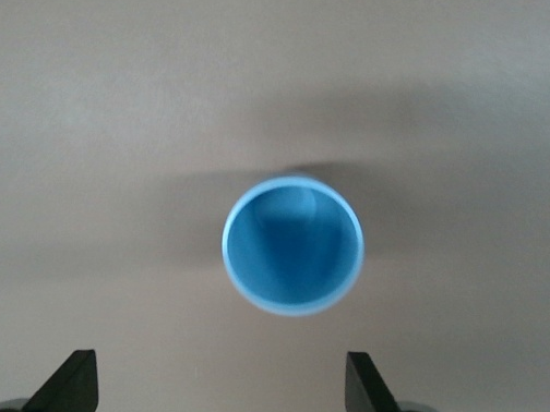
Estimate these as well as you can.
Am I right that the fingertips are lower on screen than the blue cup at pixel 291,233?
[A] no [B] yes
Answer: [B] yes
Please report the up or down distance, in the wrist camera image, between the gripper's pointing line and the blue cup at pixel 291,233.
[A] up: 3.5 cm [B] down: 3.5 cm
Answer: [A] up: 3.5 cm
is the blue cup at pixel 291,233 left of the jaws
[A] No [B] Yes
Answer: [A] No
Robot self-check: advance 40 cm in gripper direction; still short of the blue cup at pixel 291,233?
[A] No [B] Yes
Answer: [A] No
